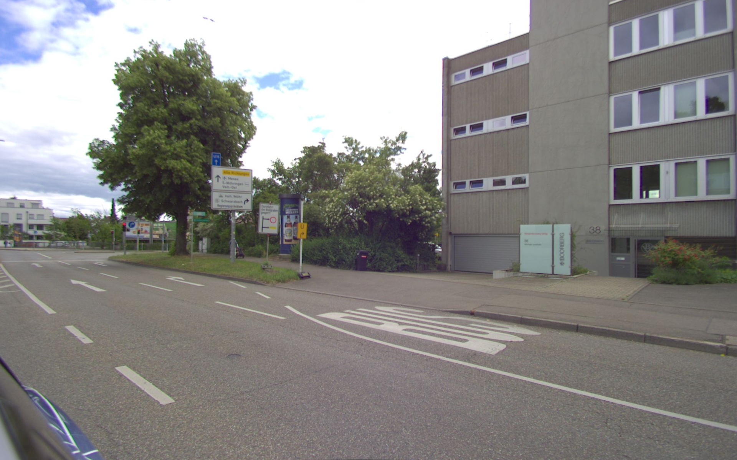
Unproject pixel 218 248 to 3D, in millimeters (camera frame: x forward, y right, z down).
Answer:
(34518, -13043, 1714)

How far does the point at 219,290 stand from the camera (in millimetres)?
12545

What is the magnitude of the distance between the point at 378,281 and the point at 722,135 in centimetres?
1473

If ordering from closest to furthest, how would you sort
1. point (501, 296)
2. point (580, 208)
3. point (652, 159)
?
point (501, 296), point (652, 159), point (580, 208)

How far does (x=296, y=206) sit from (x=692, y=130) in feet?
66.6

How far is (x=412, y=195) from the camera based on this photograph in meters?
19.1

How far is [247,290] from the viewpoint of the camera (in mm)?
12722

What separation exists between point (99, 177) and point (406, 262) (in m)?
21.2

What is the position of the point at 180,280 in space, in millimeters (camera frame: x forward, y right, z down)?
(15915, -7587, 2092)

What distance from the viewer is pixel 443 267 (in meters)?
22.6

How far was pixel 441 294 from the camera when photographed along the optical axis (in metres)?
10.7

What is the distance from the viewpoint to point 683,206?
15.9 meters

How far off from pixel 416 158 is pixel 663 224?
13.2 m

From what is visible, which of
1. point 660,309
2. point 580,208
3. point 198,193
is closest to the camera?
point 660,309

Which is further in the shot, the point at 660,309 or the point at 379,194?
the point at 379,194

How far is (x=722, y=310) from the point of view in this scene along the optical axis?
24.4 feet

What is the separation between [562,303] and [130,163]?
25.6 m

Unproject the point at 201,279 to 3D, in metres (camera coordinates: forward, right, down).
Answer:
(16.55, -6.96, 2.15)

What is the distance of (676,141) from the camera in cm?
1606

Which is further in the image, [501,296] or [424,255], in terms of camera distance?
[424,255]

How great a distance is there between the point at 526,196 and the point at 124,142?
78.9 feet

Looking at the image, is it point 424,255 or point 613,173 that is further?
point 424,255

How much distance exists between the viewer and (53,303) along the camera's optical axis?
9.03 m
